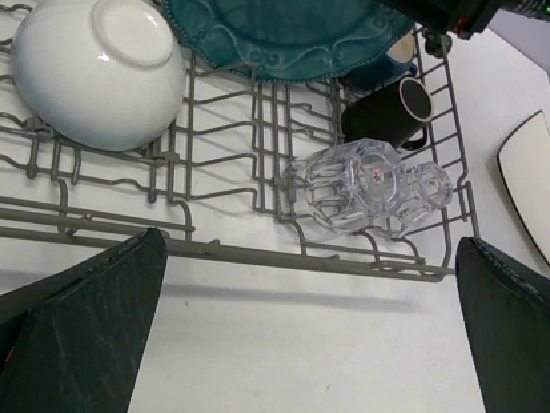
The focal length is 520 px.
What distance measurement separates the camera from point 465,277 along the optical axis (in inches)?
5.44

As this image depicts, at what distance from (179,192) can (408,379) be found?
0.29 m

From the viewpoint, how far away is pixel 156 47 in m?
0.36

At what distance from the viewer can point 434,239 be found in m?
0.59

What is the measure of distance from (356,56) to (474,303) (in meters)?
0.37

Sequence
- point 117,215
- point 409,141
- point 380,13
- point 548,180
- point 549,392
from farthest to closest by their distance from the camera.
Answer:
1. point 548,180
2. point 409,141
3. point 380,13
4. point 117,215
5. point 549,392

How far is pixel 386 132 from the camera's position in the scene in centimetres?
50.8

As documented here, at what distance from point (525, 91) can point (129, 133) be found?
0.74 metres

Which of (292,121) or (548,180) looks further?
(548,180)

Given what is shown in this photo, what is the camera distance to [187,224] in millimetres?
415

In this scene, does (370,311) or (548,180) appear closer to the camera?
(370,311)

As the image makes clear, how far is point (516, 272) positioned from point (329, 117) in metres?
0.45

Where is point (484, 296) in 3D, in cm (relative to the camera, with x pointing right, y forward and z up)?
(5.0, 12.1, -2.2)

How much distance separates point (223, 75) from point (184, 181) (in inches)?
4.55

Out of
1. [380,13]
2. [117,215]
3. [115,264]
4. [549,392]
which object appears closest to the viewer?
[549,392]

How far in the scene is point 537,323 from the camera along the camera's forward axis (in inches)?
3.49

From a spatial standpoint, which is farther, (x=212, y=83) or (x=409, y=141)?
(x=409, y=141)

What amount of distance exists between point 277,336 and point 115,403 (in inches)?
12.88

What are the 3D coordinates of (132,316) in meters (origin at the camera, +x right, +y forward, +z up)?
(-0.034, 0.132, -0.027)

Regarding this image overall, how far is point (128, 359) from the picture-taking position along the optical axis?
13.0 centimetres

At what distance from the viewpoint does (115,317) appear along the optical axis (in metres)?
0.12

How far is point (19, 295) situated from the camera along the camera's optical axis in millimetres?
103

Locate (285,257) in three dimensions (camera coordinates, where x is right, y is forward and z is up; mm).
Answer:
(9, 396, -38)
